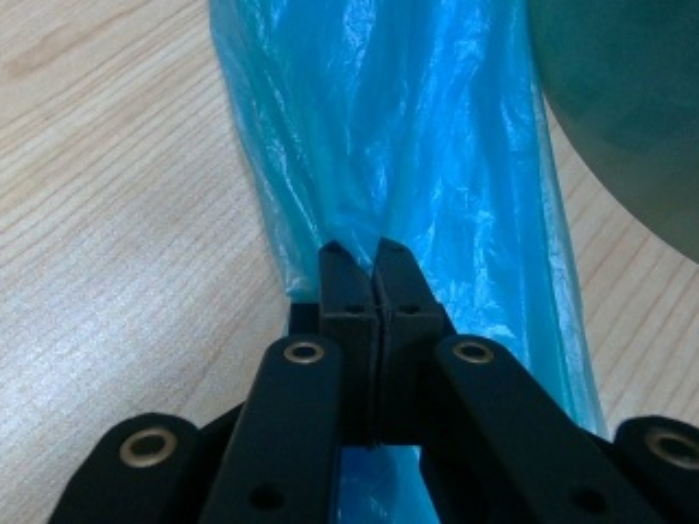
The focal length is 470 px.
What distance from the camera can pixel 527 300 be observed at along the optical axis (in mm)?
101

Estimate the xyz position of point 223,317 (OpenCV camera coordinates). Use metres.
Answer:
(-0.029, 0.013, 0.107)

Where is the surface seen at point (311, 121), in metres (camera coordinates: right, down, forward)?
(-0.009, -0.032, 0.108)

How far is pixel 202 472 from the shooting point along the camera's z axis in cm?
5.9

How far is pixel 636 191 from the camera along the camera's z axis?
0.409ft

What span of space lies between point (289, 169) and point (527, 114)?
0.061 meters

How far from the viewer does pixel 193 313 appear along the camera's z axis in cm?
10.6

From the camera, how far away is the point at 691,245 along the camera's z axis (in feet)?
0.410

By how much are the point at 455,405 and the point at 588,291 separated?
72 mm

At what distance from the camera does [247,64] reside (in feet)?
0.366

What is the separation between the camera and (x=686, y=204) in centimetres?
11.7

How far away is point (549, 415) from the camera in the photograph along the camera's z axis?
2.38 inches

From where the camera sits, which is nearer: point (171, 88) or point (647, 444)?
point (647, 444)

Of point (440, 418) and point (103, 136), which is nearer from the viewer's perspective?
point (440, 418)

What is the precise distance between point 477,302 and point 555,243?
26mm

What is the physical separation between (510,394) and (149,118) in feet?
0.350

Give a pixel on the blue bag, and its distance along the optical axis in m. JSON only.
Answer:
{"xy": [400, 132], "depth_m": 0.114}

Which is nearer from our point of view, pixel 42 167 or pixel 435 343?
pixel 435 343
